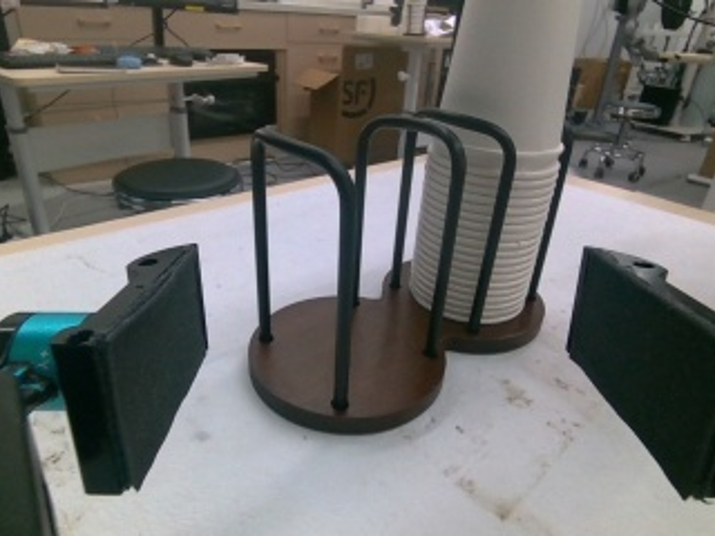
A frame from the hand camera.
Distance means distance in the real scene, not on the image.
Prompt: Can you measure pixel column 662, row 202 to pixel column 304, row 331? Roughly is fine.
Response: Approx. 518 mm.

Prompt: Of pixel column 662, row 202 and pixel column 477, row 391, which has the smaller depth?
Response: Pixel column 477, row 391.

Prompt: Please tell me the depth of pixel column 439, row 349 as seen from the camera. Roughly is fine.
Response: Approx. 273 mm.

